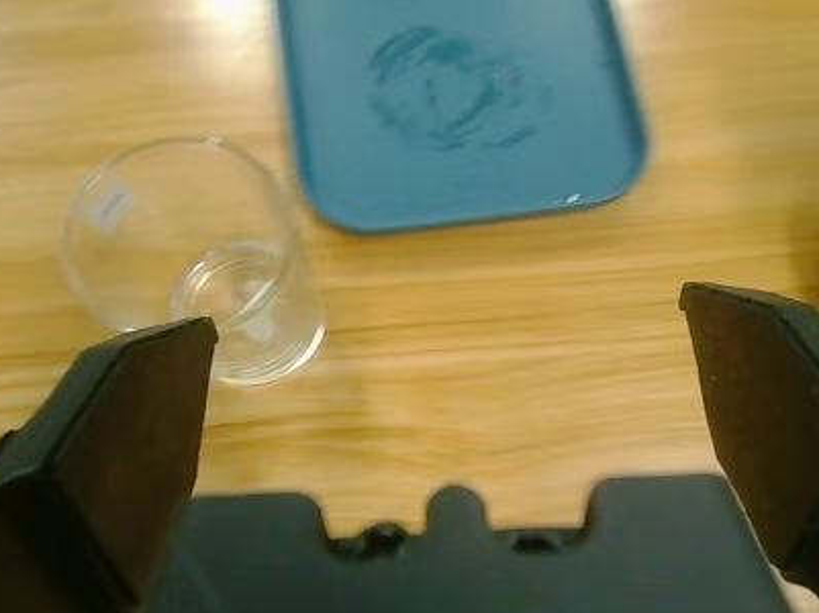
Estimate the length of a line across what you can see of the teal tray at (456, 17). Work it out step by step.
Actual span ≈ 17.1 cm
Edge pixels: (281, 43), (612, 7)
Span in pixels = sqrt((612 - 281)^2 + (43 - 7)^2) = 333 px
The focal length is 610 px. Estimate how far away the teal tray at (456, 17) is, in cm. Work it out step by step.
Distance = focal length * actual span / span in pixels = 610 * 17.1 / 333 = 31.3 cm
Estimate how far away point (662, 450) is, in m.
0.27
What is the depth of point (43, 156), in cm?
29.0
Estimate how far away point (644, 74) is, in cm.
31.2
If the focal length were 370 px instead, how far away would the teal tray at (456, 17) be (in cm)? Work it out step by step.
Distance = focal length * actual span / span in pixels = 370 * 17.1 / 333 = 19.0 cm
